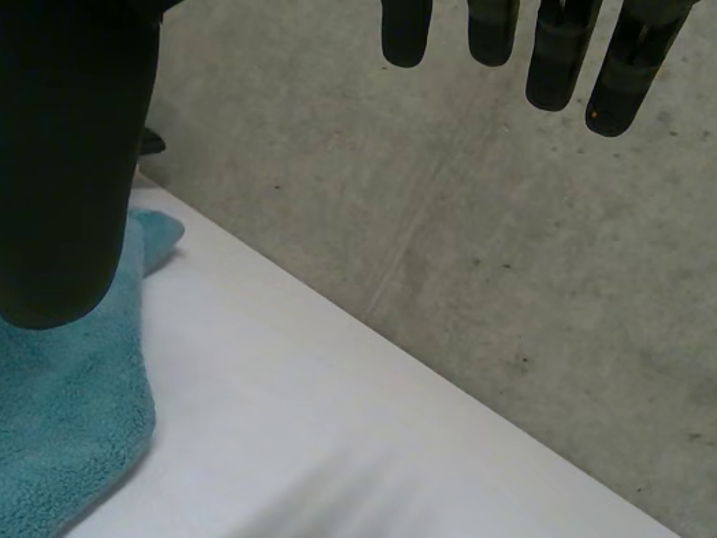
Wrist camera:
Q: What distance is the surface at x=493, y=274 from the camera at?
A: 67.5 cm
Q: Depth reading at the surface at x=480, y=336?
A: 68.6 cm
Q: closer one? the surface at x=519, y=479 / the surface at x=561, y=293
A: the surface at x=519, y=479
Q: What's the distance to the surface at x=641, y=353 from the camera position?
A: 60.8 cm
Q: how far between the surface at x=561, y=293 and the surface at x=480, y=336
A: 11.4 cm
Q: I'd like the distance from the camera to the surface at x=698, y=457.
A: 58.9 cm
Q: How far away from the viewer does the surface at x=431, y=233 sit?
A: 70.6 cm
